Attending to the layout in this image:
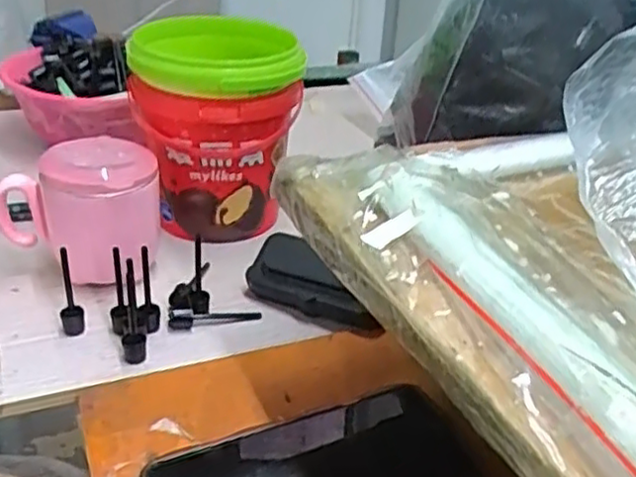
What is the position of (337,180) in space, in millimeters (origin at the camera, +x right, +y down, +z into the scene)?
(10, -29, 346)

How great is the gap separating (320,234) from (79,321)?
0.690ft

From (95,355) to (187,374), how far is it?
0.062 metres

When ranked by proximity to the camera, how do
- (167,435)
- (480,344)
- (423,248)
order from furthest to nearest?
(167,435), (423,248), (480,344)

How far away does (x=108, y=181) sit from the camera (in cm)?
45.4

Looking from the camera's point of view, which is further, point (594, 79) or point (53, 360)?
point (53, 360)

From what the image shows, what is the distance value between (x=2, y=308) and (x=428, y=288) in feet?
1.094

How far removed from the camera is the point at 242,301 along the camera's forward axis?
1.673ft

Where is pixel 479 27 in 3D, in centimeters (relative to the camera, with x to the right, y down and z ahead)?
(9.7, -12.8, 42.1)

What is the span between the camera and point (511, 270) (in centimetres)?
26.6

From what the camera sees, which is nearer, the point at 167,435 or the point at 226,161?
the point at 167,435

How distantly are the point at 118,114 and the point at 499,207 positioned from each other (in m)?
0.415

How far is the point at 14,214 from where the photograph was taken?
0.568 metres

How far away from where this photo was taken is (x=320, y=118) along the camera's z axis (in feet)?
2.809

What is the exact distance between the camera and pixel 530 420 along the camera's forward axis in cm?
21.3

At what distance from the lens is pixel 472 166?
0.346m

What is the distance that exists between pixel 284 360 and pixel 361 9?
1506mm

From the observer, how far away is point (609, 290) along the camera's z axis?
0.281 m

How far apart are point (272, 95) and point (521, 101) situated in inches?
7.01

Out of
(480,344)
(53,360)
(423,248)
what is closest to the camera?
(480,344)

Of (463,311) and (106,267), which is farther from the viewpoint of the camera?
(106,267)

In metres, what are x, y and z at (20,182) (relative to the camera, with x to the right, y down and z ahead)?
(-0.203, -0.038, 0.474)

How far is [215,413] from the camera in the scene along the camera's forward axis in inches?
15.84
